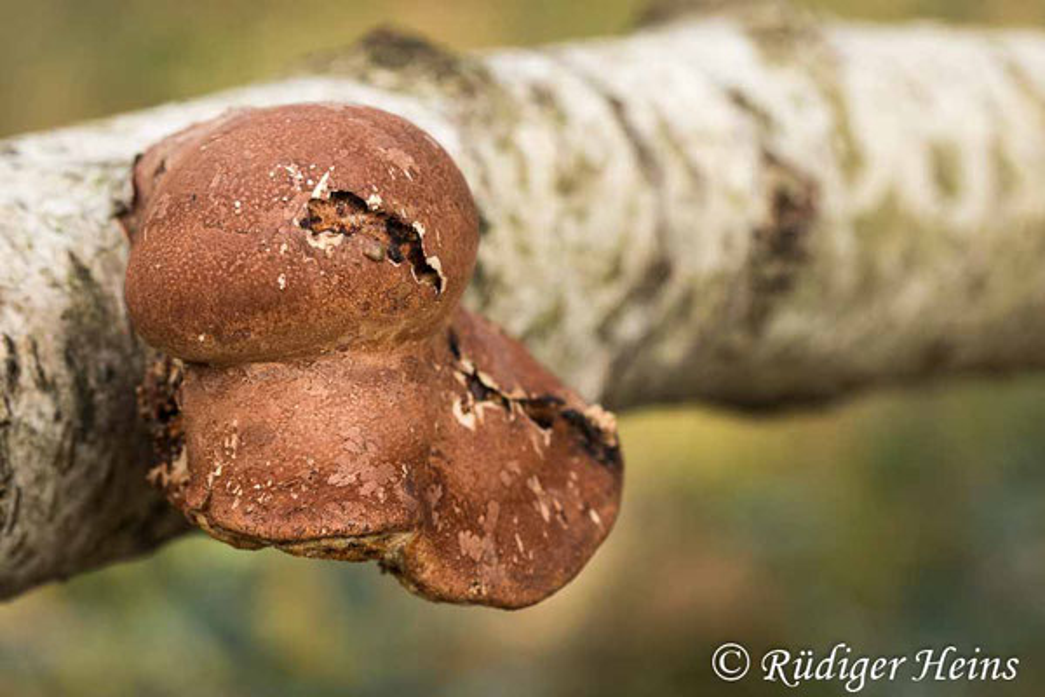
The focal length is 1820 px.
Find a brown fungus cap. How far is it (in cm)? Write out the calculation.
Position in the image: (352, 363)
Opposite edges: (168, 140), (547, 593)
Apparent size = √((547 - 168)² + (593 - 140)²) = 591 px
Real size ≈ 10.5 cm
Distance = focal length · real size / apparent size = 1820 · 10.5 / 591 = 32.3 cm
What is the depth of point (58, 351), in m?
0.332
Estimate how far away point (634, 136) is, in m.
0.457
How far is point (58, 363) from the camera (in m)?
0.331
